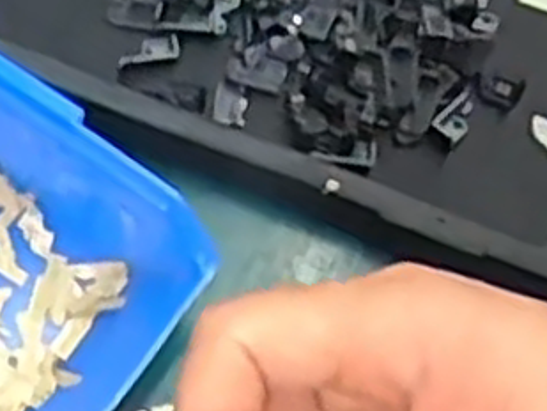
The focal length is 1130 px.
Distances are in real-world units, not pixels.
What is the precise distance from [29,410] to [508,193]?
18.3 centimetres

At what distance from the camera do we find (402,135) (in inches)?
16.56

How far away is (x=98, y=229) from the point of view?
0.396m

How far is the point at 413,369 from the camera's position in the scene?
0.727 ft

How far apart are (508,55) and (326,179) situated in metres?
0.090

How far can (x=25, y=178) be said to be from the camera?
0.402 m

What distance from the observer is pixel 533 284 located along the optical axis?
0.402 m

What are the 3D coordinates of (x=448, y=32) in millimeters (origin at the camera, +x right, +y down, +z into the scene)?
(63, -64, 429)

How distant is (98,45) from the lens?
0.426 metres

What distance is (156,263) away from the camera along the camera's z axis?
0.381 metres

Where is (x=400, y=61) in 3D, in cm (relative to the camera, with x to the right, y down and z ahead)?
(4.5, -5.2, 41.9)

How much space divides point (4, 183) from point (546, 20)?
21.7cm

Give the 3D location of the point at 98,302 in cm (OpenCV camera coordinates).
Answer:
(-6.1, 3.4, 39.1)

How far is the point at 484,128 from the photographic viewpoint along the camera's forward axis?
431 mm

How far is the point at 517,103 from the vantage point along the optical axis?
435 mm
